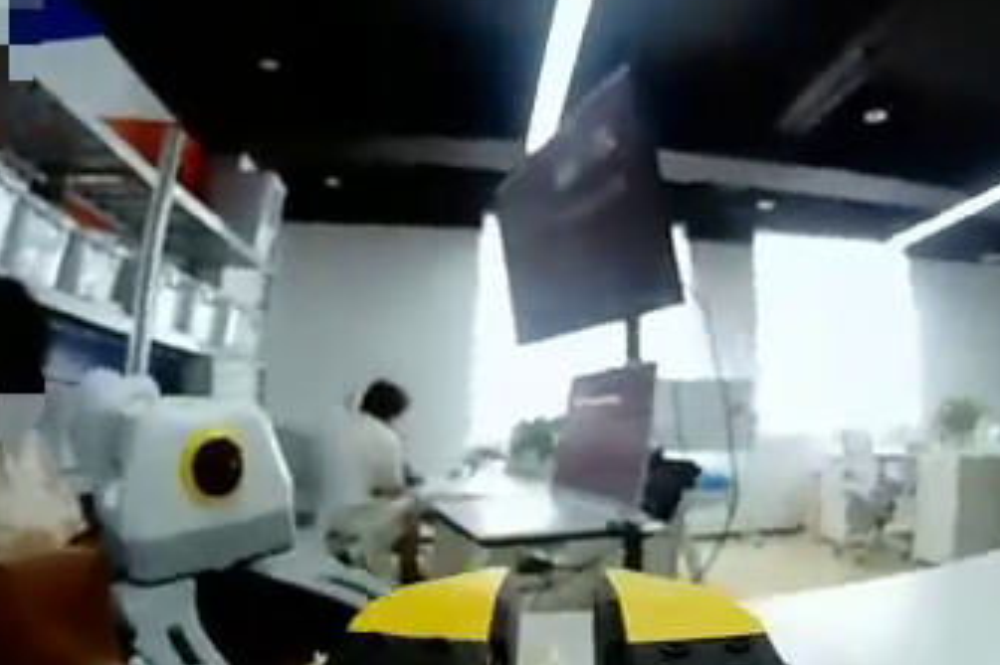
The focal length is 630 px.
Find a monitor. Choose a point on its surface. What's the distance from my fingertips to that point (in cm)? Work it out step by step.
Where the fingertips would meet: at (603, 547), depth: about 12.8 cm
Monitor: at (586, 204), depth: about 102.2 cm
Forward = object depth - fingertip depth = 102.2 - 12.8 = 89.4 cm
Right of the fingertips: about 4.7 cm
Down from the fingertips: about -19.4 cm
Straight-line distance = sqrt(forward^2 + right^2 + down^2) = sqrt(89.4^2 + 4.7^2 + (-19.4)^2) = 91.6 cm
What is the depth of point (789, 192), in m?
4.71
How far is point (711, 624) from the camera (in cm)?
8.9
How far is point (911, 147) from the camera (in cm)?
387.1
